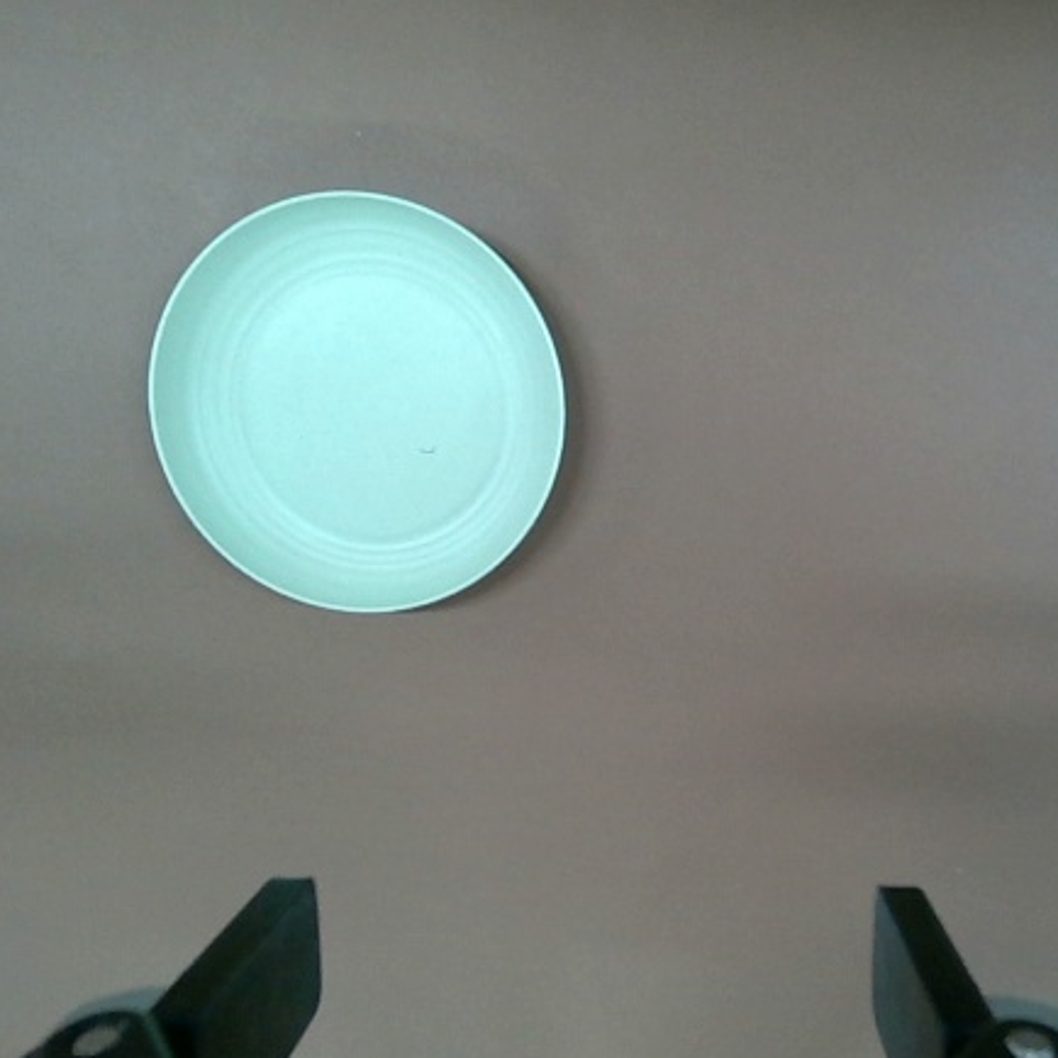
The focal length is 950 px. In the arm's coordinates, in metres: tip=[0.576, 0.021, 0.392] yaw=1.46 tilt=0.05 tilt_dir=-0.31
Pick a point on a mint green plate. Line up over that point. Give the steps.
Mint green plate: pixel (359, 383)
Where the gripper would land: (647, 553)
Gap right in the picture ≈ -0.161 m
Gap up in the picture ≈ 0.100 m
Picture right, in the arm's axes = (cos(yaw), sin(yaw)) = (cos(1.46), sin(1.46)) = (0.111, 0.994)
Picture up, in the arm's axes = (-sin(yaw), cos(yaw)) = (-0.994, 0.111)
Move = gap right × picture right + gap up × picture up = -0.161 × (0.111, 0.994) + 0.100 × (-0.994, 0.111) = (-0.117, -0.149) m
New position = tip + move = (0.576, 0.021) + (-0.117, -0.149) = (0.459, -0.128) m
Distance to move = √((-0.117)² + (-0.149)²) = 0.189 m
Lined up before the move (within 0.02 m)? 0.189 ≥ 0.02, so no
